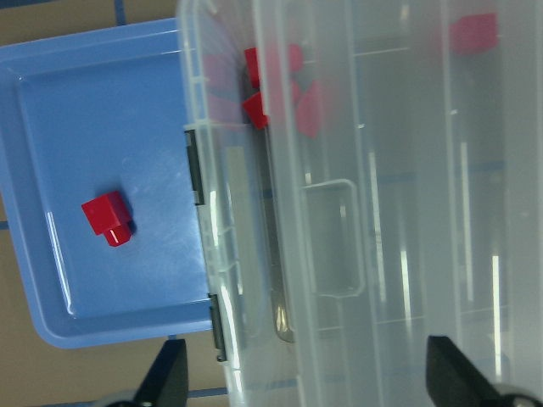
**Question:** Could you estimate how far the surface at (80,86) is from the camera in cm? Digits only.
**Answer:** 42.9

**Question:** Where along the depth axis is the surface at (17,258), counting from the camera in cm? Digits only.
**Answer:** 44.4

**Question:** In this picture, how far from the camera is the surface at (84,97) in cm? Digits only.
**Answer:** 43.1

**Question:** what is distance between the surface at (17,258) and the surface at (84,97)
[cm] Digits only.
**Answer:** 19.7

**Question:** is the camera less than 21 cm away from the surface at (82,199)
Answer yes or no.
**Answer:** No.

